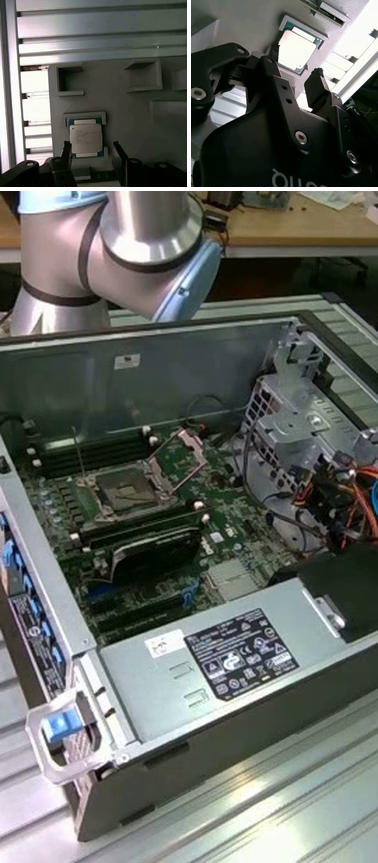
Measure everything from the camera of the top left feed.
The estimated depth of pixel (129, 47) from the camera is 23.1cm.
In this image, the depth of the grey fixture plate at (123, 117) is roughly 22.1cm.
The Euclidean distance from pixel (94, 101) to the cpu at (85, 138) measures 5.3cm.
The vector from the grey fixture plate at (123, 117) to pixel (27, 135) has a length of 14.1cm.
